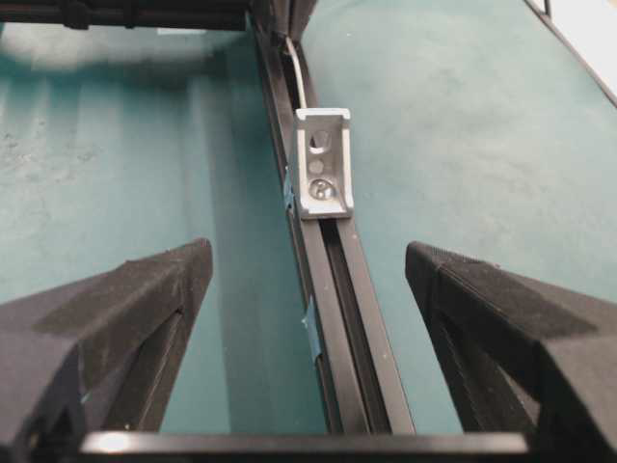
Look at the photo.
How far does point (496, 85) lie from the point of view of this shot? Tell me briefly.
35.8 cm or so.

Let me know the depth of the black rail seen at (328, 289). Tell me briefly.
Somewhere near 19.3 cm.

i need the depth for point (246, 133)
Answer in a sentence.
Its depth is about 30.2 cm.

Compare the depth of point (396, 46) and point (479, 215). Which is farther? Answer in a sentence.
That would be point (396, 46).

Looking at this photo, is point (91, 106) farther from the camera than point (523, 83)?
no

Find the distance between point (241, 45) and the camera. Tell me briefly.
Roughly 35.9 cm.

